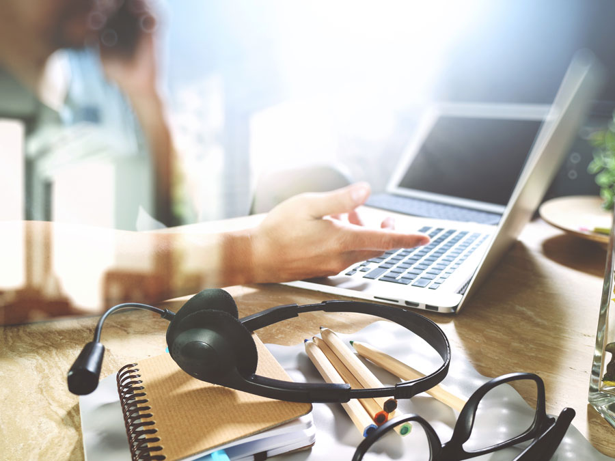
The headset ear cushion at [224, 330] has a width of 2 in.
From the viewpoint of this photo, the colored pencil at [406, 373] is 17 in away.
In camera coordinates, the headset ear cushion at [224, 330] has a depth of 14 in.
